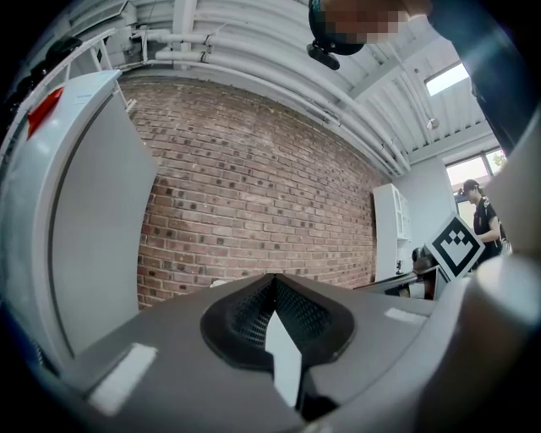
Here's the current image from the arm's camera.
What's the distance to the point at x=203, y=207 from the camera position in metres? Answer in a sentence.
The depth of the point at x=203, y=207 is 0.659 m.
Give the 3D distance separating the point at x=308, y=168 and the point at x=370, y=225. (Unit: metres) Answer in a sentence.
The actual distance between the point at x=308, y=168 and the point at x=370, y=225 is close to 1.053 m.
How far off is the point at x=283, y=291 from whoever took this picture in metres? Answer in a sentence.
The camera sees the point at x=283, y=291 at a depth of 0.092 m.
